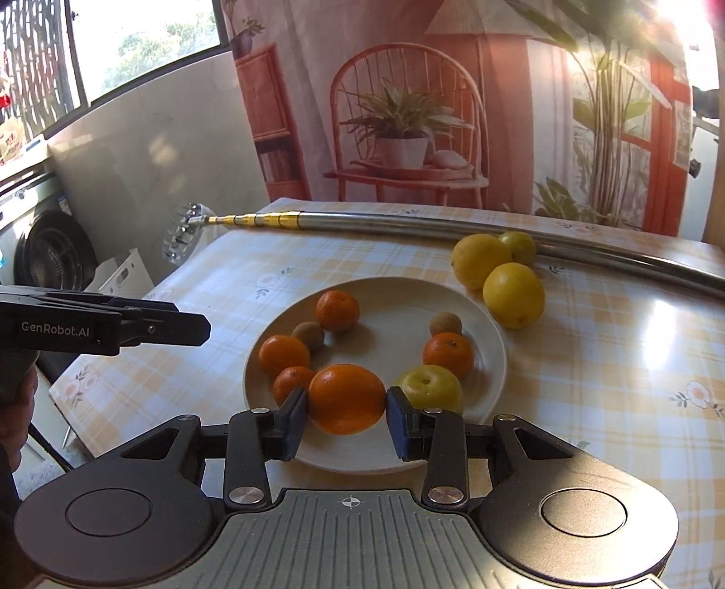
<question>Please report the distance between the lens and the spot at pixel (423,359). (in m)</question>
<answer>Roughly 0.239 m.</answer>
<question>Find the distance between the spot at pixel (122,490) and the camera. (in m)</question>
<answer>Roughly 0.049 m.</answer>
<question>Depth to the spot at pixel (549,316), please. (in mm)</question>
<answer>Roughly 275 mm.</answer>
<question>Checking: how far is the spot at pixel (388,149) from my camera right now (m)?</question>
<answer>Roughly 0.791 m.</answer>
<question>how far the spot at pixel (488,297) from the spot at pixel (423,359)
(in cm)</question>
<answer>Roughly 8.3 cm.</answer>
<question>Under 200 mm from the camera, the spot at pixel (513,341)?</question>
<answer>No.</answer>
